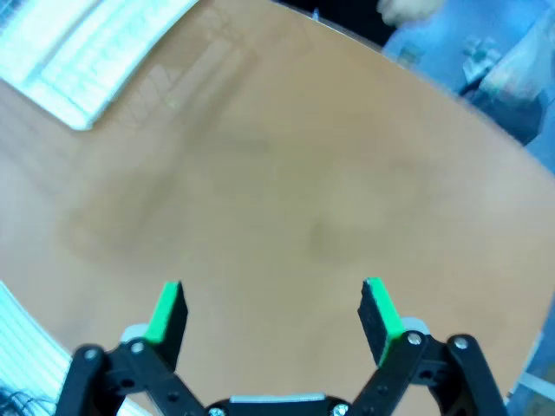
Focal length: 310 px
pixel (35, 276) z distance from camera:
13.5 inches
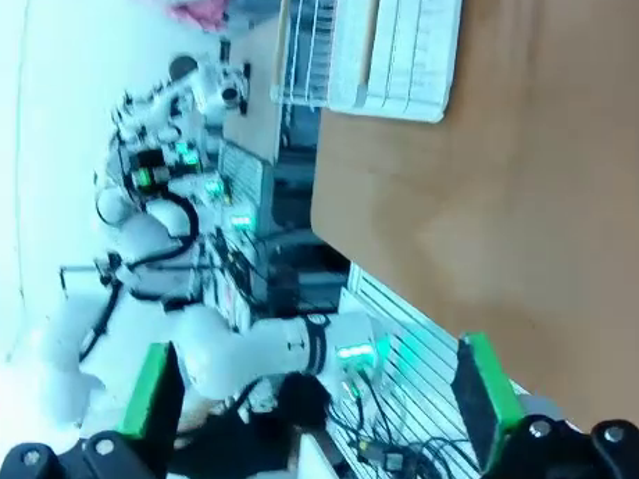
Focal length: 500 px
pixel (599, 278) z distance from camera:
17.0 inches
